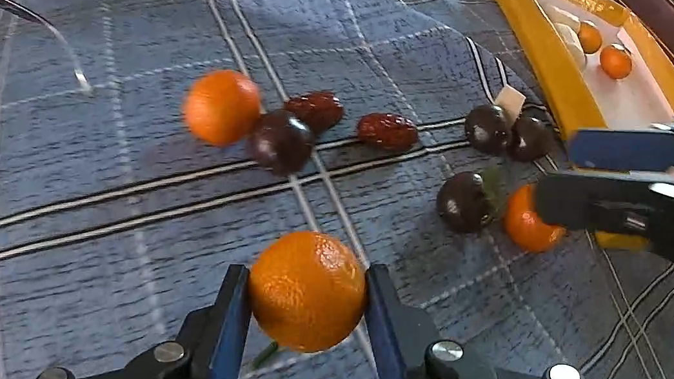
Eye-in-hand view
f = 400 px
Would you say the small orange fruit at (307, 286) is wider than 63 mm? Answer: Nope
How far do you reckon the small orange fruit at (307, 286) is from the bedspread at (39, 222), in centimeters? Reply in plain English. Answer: The real-world distance between the small orange fruit at (307, 286) and the bedspread at (39, 222) is approximately 12.0 cm.
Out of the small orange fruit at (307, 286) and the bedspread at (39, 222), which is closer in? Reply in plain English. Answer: Checking the small orange fruit at (307, 286) against the bedspread at (39, 222), the one with less depth is the small orange fruit.
